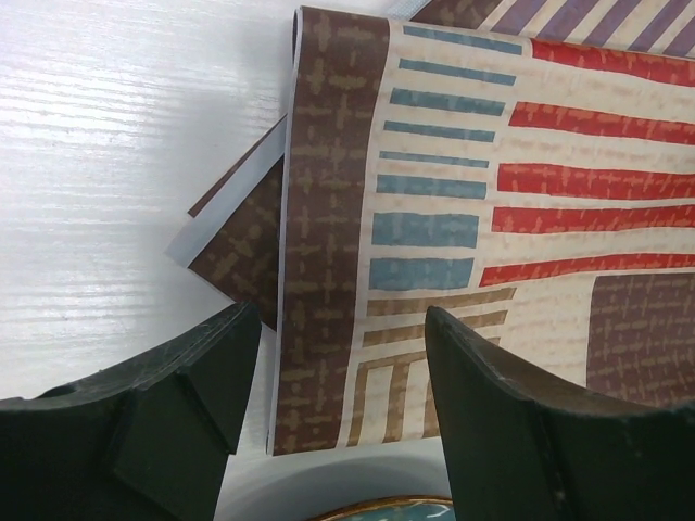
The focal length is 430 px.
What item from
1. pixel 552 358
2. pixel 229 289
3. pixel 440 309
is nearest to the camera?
pixel 440 309

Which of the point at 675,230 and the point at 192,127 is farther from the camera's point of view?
the point at 675,230

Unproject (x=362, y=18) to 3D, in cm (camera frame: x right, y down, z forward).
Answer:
(0.5, -7.9, 13.8)

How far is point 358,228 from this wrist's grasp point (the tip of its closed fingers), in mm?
34

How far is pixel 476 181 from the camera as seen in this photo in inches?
6.90

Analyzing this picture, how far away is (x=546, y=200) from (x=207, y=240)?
14.3 cm

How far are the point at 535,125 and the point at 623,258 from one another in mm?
94

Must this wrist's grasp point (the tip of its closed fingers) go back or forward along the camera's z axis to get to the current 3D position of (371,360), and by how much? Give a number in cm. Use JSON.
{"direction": "forward", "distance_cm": 3.3}

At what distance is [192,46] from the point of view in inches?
5.48

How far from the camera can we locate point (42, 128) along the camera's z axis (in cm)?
13.3

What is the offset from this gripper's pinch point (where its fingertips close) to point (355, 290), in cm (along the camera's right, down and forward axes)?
(0.8, -0.6, 2.1)

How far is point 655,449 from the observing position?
1.63 inches

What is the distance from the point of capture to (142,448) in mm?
74

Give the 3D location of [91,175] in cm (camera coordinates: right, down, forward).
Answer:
(-8.4, -2.9, 14.1)

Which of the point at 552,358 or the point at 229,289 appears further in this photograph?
the point at 552,358

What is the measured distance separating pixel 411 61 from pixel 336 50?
0.03 metres

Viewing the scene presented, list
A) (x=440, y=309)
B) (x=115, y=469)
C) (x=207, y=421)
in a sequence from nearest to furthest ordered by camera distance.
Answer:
(x=115, y=469), (x=207, y=421), (x=440, y=309)

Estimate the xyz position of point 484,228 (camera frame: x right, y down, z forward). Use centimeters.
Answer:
(5.8, -1.5, 18.0)

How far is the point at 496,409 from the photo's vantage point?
0.252 feet

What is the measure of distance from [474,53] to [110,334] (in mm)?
166

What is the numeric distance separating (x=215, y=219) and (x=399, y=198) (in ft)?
0.23

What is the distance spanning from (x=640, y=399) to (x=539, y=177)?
0.526 ft

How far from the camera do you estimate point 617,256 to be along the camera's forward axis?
8.40 inches

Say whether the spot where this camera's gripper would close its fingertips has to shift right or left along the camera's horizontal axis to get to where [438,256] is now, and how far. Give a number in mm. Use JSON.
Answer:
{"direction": "right", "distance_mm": 42}

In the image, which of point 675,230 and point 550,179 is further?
point 675,230

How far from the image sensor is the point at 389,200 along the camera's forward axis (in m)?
0.17

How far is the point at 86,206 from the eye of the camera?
0.14 m
